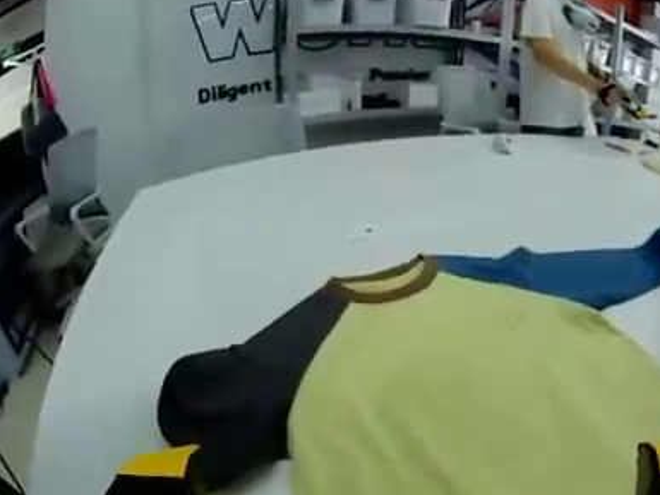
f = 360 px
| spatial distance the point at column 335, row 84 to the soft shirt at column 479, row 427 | 2.195 m |
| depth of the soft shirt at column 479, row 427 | 0.232 m |
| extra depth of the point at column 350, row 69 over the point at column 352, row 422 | 2.301 m |
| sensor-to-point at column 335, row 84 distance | 2.102 m |
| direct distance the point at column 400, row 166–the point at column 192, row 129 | 0.663 m |
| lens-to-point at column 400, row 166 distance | 0.835 m |
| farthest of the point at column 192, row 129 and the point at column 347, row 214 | the point at column 192, row 129 |
